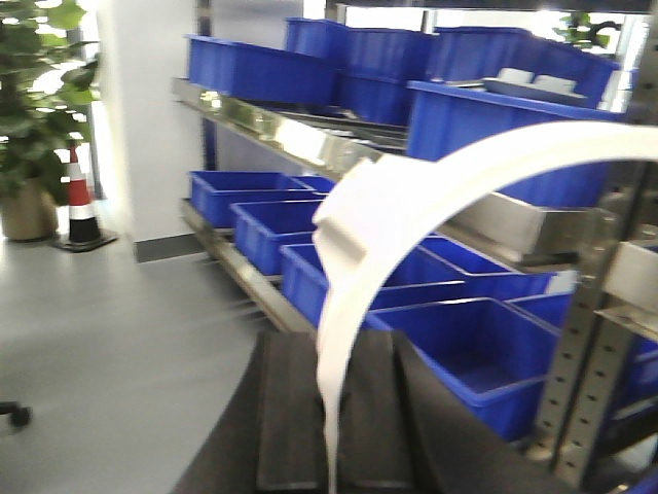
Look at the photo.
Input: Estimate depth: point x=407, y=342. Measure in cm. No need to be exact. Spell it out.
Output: Eleven centimetres.
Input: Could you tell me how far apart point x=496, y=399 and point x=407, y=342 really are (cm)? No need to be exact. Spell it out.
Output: One hundred three centimetres.
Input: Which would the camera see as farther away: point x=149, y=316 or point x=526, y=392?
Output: Point x=149, y=316.
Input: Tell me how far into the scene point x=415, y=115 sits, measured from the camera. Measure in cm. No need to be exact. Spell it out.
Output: One hundred five centimetres.
